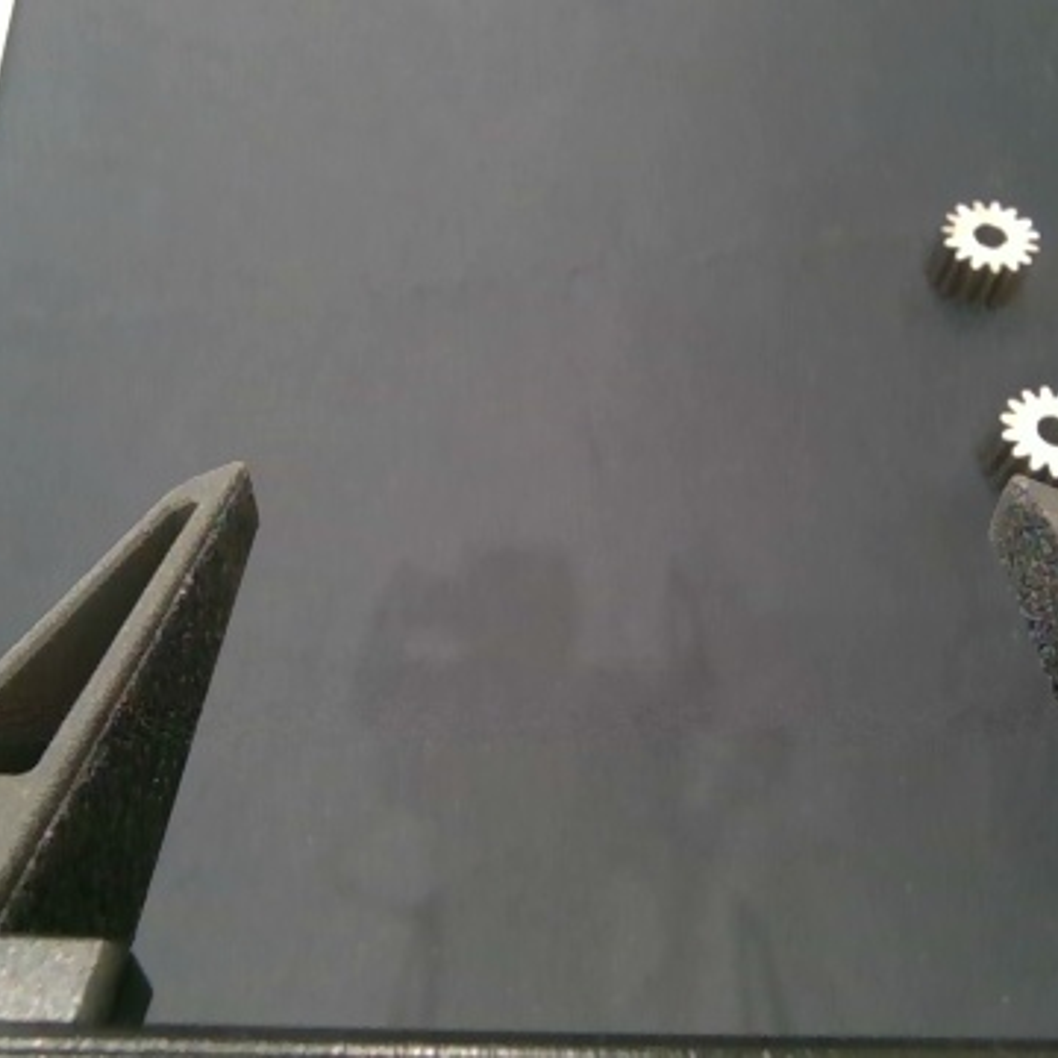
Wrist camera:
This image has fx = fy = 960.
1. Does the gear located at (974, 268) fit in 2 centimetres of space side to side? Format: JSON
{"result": false}
